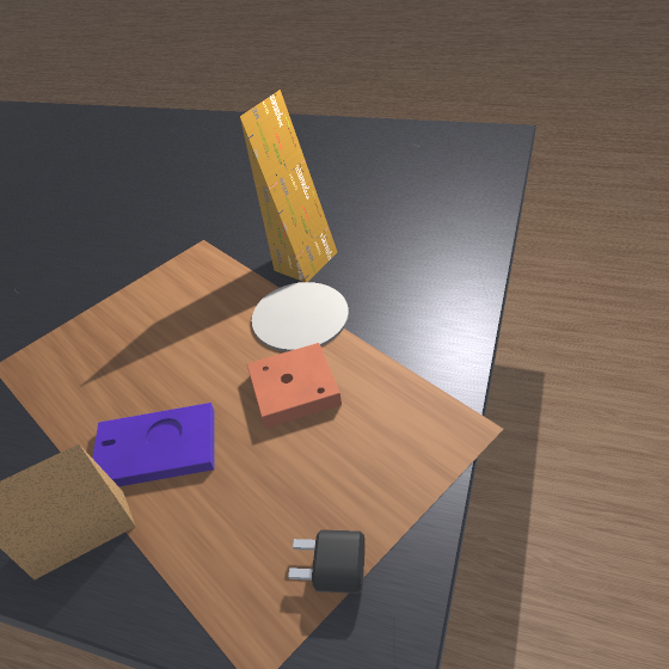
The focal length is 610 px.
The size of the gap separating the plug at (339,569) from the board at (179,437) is 4 inches.
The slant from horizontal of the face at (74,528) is 90°.
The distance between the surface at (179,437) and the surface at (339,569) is 8 inches.
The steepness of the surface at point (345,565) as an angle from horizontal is 3°.
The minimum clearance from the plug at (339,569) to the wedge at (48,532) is 5 inches.
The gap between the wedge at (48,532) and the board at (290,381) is 5 inches.
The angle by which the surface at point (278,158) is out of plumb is 14°.
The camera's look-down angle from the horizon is 45°.
